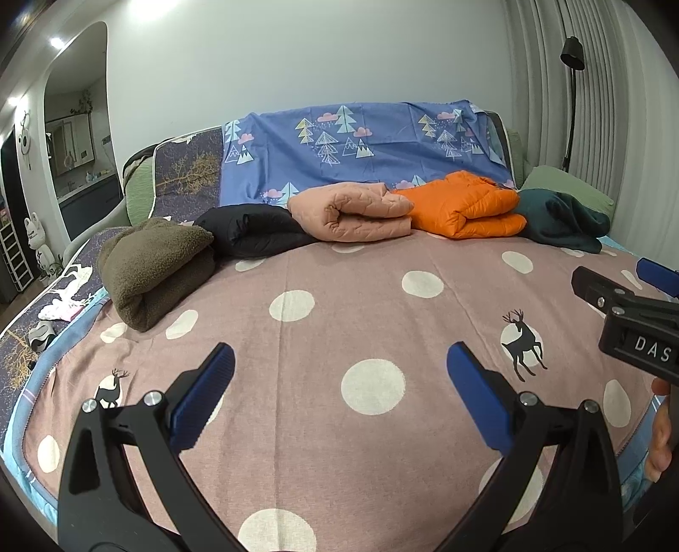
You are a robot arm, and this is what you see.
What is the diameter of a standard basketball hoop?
18 inches, or about 46 cm
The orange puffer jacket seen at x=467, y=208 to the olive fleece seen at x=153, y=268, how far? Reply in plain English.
Close to 622mm.
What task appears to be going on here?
Clothes seem to be getting folded and lined up on the bed.
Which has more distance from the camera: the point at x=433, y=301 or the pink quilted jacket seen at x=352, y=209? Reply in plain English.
Looks like the pink quilted jacket seen at x=352, y=209.
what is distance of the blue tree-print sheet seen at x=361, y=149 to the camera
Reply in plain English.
Looks like 1130mm.
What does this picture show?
It shows a row of five folded garments on a pink spotted cover, with black and blue gripper jaws in the foreground.
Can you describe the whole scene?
A large surface like a bed is covered with a pink cloth that has pale spots and deer figures, and several folded garments sit in a row toward its back. Behind them hangs a blue cloth printed with trees and mountains, with a pale wall, a curtain and a black lamp beyond. Dark gripper parts with blue tips reach in from the bottom and right edges.
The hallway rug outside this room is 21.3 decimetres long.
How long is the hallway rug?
21.3 decimetres
